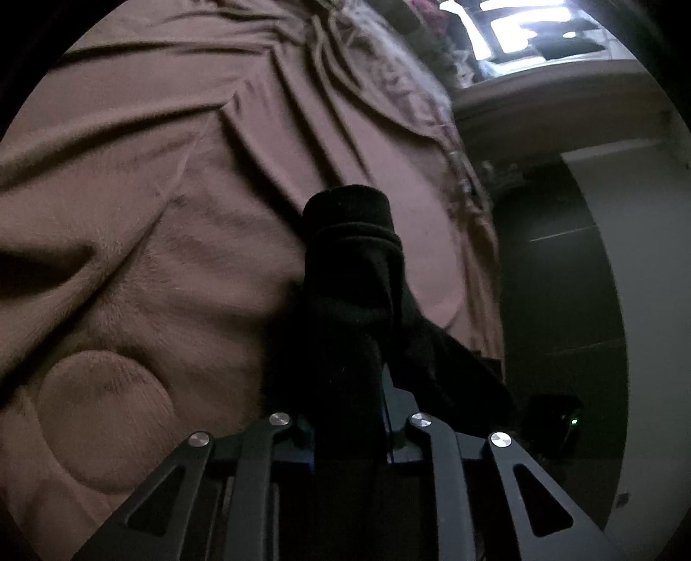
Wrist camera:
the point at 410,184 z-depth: 0.29 metres
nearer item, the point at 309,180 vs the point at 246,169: The point at 246,169
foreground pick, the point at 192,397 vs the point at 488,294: The point at 192,397
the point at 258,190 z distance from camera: 0.13 metres
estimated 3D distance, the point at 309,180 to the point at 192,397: 0.14 metres
